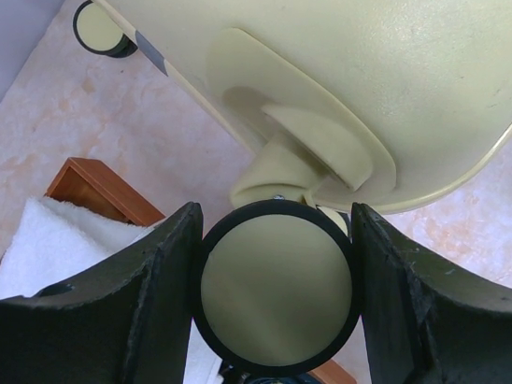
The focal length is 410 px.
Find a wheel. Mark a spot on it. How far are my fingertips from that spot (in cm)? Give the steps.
Where the fingertips would meet: at (277, 212), depth ≈ 14.9 cm
Wheel: at (275, 301), depth ≈ 11.9 cm
Forward = object depth - fingertip depth = 11.9 - 14.9 = -3.0 cm
Right of the fingertips ≈ -0.1 cm
Down from the fingertips ≈ 2.3 cm
Distance = √(forward² + right² + down²) = √((-3.0)² + (-0.1)² + 2.3²) = 3.8 cm
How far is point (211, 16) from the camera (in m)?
0.14
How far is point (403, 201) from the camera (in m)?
0.15
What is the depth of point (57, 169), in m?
0.46
